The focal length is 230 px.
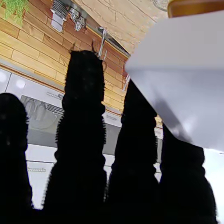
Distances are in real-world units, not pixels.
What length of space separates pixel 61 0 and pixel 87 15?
109mm

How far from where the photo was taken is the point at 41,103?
0.636 meters

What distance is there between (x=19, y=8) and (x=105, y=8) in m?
0.218

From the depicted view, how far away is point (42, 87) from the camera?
633 mm

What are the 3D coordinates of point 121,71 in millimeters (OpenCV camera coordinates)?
(38, -169, 936)

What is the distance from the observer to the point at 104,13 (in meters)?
0.582

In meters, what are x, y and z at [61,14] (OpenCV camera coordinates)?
(-0.156, -0.302, 0.676)

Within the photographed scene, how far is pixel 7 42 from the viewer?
0.539m

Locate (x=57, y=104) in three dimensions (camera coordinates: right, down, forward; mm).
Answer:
(-166, -24, 681)

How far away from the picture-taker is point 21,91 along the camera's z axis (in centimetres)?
58.3

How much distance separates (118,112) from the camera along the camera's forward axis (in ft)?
3.115

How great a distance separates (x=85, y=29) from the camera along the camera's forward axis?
29.92 inches

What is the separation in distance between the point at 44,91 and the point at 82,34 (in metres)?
0.253

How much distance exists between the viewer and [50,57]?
651mm

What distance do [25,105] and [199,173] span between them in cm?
56.6

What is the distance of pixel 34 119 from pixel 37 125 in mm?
20

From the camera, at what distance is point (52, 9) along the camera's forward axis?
64.7cm
